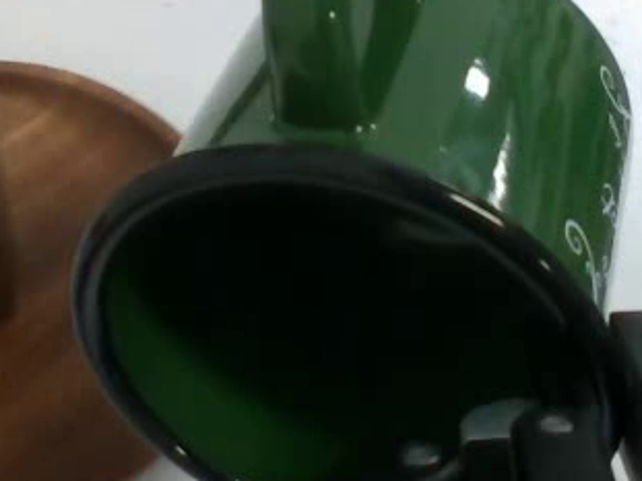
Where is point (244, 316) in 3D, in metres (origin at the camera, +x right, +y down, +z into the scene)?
(-0.014, 0.014, 0.226)

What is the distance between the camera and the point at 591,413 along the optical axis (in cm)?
15.3

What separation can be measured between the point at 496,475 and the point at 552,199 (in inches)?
1.81

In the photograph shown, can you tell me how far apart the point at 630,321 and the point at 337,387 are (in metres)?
0.064

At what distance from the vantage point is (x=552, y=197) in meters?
0.178

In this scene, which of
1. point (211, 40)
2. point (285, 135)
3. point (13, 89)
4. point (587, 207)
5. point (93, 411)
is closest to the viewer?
point (285, 135)

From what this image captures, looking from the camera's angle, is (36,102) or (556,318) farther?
(36,102)

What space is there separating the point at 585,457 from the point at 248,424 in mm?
96

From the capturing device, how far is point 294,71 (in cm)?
16.0

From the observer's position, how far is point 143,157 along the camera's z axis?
1.224ft

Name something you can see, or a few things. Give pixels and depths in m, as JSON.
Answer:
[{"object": "mug", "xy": [455, 93], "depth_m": 0.178}]

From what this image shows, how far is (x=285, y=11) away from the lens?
0.517 ft

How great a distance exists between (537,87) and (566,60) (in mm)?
14

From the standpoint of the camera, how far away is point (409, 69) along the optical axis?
179mm

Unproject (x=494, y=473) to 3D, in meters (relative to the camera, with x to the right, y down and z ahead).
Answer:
(0.021, 0.028, 0.150)

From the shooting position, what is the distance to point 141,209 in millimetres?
171

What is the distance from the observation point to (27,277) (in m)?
0.349

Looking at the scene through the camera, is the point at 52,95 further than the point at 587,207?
Yes
